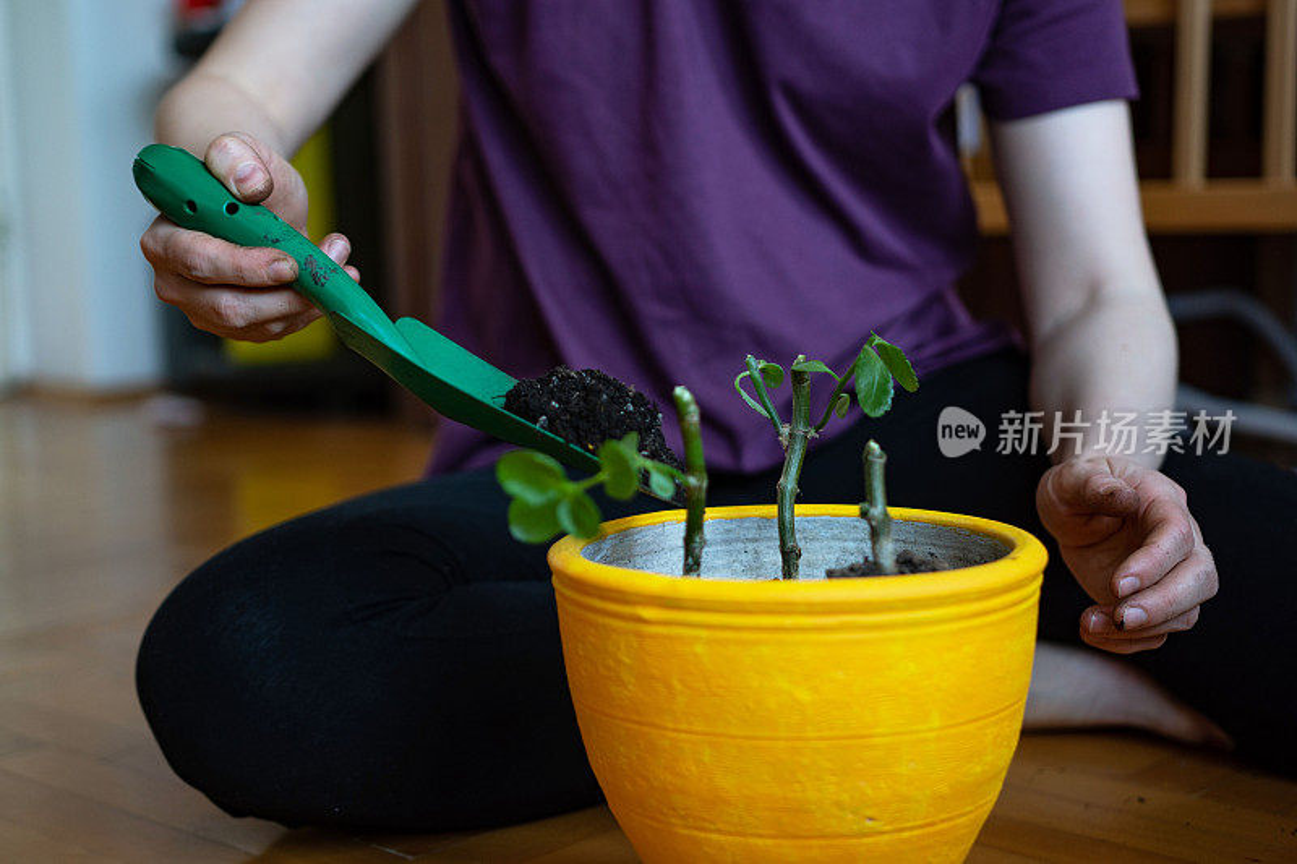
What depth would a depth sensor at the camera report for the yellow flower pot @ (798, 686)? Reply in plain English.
Estimated at 32.5 inches.
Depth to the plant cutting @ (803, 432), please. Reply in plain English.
Looks like 36.3 inches.
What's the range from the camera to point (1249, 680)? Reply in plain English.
48.7 inches.
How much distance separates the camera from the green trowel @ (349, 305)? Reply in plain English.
Somewhere near 38.4 inches.
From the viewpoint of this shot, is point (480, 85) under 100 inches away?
Yes.
